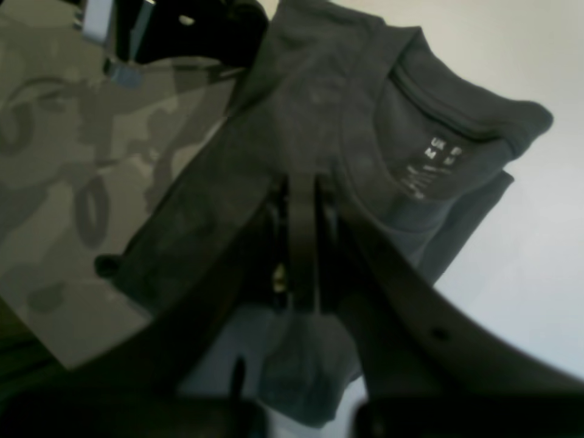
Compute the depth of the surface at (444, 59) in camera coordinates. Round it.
9 inches
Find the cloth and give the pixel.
(311, 121)
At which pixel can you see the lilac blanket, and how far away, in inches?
no lilac blanket visible
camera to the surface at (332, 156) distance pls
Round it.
8 inches
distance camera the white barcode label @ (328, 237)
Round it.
white barcode label not visible
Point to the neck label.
(433, 167)
